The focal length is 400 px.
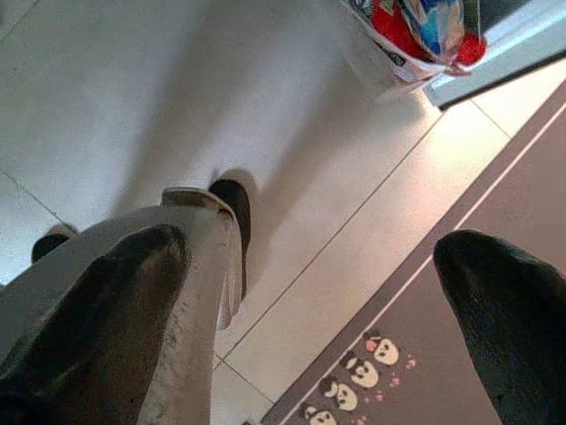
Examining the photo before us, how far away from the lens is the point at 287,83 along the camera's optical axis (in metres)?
0.59

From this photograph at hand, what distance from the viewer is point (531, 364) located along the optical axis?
68 mm

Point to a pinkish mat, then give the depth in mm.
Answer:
[429, 368], 648 mm

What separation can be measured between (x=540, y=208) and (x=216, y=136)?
20.44 inches

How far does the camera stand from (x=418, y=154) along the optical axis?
2.039 ft

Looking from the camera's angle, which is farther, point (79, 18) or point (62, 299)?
point (79, 18)

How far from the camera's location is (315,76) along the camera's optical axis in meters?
0.60

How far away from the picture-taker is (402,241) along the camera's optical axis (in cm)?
63.4

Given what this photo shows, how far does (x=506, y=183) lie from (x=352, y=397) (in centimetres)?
42.0

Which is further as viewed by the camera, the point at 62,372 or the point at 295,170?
the point at 295,170

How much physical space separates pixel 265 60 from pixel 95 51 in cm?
24.8

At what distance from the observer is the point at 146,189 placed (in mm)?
600

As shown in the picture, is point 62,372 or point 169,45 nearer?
point 62,372

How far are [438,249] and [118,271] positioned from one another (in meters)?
0.08

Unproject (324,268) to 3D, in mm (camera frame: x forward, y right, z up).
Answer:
(634, 66, -88)

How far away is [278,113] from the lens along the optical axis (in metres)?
0.60

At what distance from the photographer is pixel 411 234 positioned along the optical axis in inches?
24.93

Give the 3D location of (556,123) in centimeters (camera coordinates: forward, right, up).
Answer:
(62.3, 42.9, 14.0)
